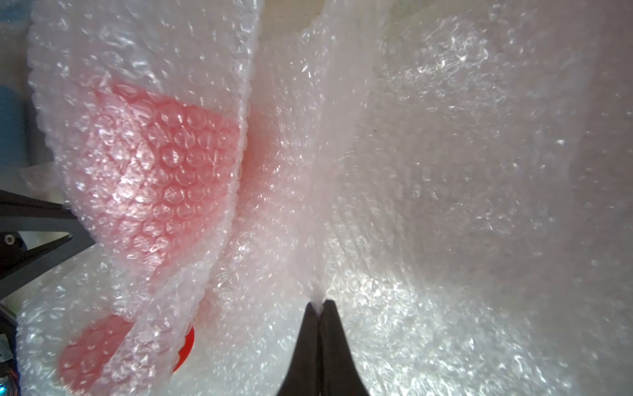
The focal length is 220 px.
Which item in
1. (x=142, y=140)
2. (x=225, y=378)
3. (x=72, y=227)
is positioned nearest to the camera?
(x=142, y=140)

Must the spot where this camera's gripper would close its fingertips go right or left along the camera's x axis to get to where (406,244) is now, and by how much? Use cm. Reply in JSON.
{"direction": "right", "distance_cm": 5.8}

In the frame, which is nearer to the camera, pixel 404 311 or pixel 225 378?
pixel 404 311

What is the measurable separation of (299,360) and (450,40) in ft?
0.610

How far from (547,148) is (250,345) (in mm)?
243

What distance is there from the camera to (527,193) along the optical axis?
13.4 cm

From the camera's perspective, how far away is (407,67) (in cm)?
15.1

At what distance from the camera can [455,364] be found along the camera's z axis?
141mm

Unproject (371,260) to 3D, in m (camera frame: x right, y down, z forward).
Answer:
(0.037, 0.043, 0.157)

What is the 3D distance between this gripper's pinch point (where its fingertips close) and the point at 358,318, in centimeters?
7.8

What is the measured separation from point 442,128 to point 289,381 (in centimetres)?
15.0

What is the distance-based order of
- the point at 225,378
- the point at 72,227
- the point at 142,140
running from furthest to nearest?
the point at 225,378 > the point at 72,227 > the point at 142,140

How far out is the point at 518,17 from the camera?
137 mm

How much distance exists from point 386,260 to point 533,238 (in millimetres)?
87

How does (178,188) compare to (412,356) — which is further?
(412,356)

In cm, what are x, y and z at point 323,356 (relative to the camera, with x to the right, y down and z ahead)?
(0.1, 4.6, 6.8)

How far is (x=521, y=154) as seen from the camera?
0.441 ft

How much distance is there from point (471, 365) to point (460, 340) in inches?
0.59

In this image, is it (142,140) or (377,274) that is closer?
(142,140)

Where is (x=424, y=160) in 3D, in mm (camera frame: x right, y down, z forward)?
(70, -21, 147)

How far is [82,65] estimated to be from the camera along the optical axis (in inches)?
3.39

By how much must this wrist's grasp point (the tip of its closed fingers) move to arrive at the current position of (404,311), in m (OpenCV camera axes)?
(0.058, 0.024, 0.056)

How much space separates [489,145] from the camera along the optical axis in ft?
0.453

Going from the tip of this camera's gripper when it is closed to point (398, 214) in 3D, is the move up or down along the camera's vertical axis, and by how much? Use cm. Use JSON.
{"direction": "up", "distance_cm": 3.8}

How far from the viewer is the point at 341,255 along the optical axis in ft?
0.528

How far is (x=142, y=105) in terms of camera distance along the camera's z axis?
0.299 feet

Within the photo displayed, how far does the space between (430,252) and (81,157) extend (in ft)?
0.624
